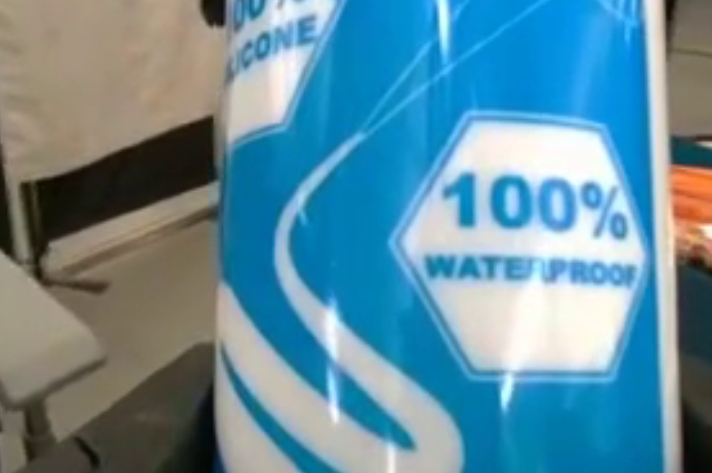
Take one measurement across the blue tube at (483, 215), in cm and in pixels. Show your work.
True size ≈ 4.1 cm
Edges: (222, 215), (667, 215)
Size in pixels = 667 - 222 = 445 px
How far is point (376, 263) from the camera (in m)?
0.07
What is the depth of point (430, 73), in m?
0.07
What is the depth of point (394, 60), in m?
0.07
